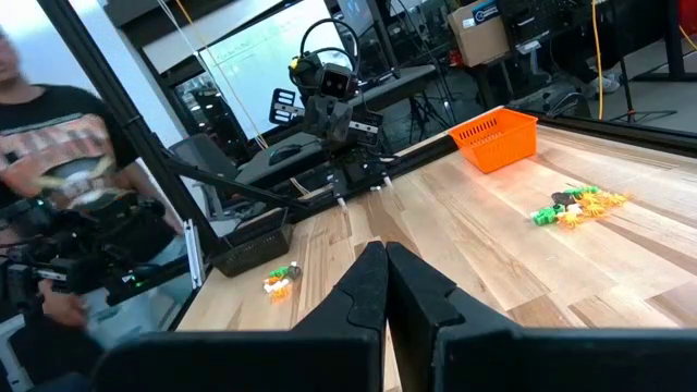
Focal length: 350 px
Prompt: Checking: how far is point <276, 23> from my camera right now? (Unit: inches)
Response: The camera is 119.5 inches from point <276, 23>.

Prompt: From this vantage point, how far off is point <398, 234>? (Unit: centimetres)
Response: 53.1 centimetres from the camera.

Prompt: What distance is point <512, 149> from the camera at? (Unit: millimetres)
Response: I'd say 565 millimetres.

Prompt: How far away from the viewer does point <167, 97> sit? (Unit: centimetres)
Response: Estimated at 355.9 centimetres.

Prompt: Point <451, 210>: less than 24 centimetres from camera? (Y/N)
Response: N

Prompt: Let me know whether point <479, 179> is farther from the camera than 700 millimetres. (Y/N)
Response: N

